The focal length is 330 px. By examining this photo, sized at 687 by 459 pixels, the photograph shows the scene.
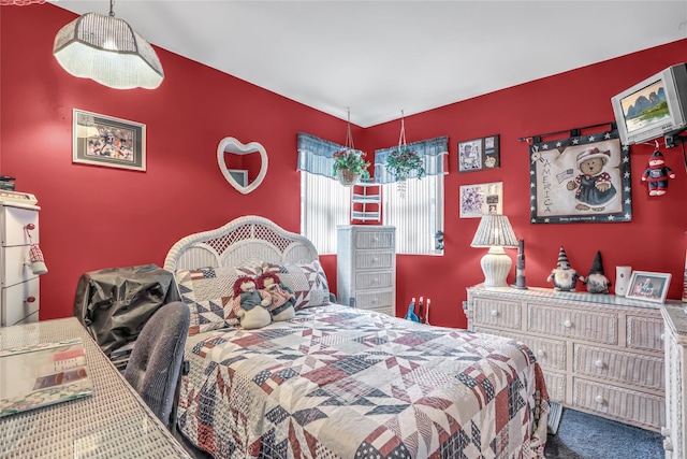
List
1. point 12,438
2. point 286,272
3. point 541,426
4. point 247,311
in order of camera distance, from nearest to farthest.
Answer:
point 12,438
point 541,426
point 247,311
point 286,272

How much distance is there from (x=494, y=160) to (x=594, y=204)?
3.01 ft

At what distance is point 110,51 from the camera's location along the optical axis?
1428mm

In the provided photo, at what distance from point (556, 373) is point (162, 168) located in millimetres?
3378

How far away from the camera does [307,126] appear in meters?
3.61

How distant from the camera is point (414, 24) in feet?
7.29

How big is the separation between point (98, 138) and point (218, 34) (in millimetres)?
1086

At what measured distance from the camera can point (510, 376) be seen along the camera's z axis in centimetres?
162

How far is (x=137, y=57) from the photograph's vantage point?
5.35ft

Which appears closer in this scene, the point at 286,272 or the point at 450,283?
the point at 286,272

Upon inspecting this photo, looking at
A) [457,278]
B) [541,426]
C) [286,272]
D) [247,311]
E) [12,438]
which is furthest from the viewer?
[457,278]

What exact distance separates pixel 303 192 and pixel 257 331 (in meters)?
1.79

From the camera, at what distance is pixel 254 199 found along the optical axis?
3131 millimetres

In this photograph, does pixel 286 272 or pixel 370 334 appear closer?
pixel 370 334

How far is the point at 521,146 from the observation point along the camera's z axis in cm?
310

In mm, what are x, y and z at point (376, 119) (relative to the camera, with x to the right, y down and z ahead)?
(400, -1339, 4039)

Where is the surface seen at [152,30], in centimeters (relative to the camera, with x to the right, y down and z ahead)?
(-132, -137, 228)

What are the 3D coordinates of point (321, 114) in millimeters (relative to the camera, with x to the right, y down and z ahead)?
(-251, -1309, 3764)

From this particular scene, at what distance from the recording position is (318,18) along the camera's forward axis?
2170mm

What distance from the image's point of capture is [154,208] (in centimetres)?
247

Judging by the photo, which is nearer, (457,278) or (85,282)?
(85,282)

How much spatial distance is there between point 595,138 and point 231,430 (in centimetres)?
331

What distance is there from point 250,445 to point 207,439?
48cm
